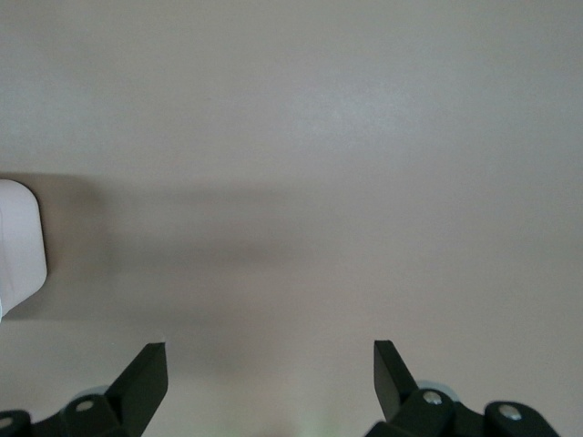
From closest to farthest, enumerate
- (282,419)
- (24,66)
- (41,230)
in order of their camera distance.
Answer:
1. (24,66)
2. (41,230)
3. (282,419)

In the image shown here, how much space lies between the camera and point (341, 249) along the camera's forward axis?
1.923 feet

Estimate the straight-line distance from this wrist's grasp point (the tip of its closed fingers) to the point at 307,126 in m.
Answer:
0.43

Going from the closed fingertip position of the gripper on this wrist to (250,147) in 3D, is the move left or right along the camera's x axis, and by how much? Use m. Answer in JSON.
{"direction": "left", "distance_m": 0.056}

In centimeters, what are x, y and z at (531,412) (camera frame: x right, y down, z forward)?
(6.4, 5.2, 9.4)

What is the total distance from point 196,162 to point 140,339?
0.33 meters

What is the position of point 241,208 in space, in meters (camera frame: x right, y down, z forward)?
(-0.084, -0.019, 0.574)

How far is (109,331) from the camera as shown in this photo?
24.48 inches

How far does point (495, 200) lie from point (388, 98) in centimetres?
23.9

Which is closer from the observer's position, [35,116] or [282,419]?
[35,116]

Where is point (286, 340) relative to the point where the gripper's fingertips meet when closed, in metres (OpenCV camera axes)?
(-0.002, 0.152, 0.457)

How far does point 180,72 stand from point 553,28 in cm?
55.5

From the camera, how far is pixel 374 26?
515 millimetres

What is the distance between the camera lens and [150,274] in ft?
1.97

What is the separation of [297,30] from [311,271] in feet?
1.24

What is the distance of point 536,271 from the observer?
58.8 cm

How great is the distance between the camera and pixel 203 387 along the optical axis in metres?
0.64

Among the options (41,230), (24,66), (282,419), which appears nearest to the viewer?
(24,66)

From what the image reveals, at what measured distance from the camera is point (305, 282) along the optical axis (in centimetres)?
59.9

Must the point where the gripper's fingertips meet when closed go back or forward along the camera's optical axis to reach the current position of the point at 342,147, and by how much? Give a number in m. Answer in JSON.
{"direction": "forward", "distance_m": 0.388}

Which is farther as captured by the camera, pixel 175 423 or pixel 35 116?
pixel 175 423

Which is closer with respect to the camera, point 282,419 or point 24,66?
point 24,66

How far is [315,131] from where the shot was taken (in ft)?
1.80

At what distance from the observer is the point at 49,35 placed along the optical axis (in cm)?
52.5

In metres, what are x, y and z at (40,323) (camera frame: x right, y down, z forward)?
(-0.451, 0.185, 0.621)

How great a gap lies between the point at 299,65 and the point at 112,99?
0.963ft

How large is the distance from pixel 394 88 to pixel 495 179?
21.7 centimetres
